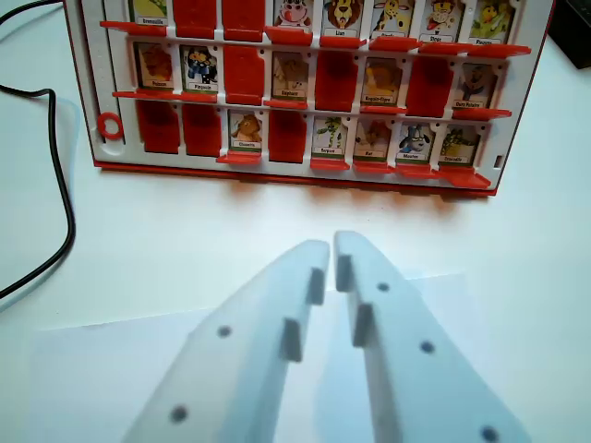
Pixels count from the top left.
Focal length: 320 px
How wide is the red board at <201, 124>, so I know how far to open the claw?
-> 3 cm
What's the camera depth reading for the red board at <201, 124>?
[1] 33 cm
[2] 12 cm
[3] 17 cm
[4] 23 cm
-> 4
